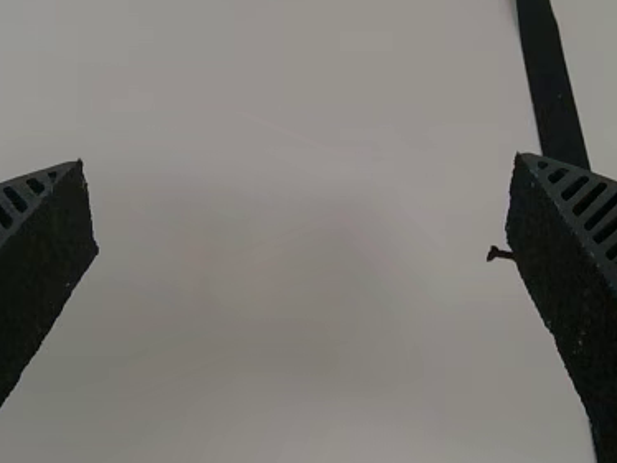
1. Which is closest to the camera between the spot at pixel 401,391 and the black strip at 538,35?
the spot at pixel 401,391
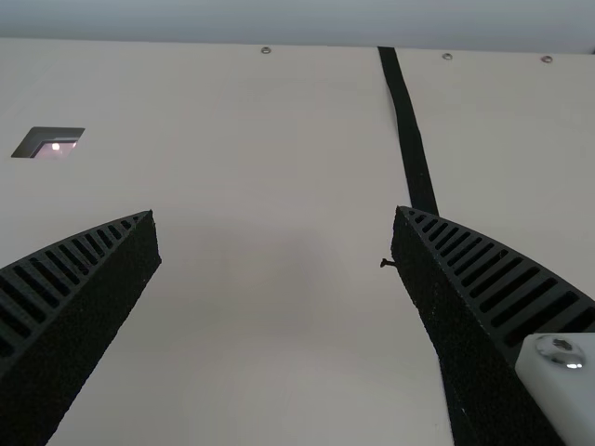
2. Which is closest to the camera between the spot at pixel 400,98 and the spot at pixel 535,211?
the spot at pixel 535,211
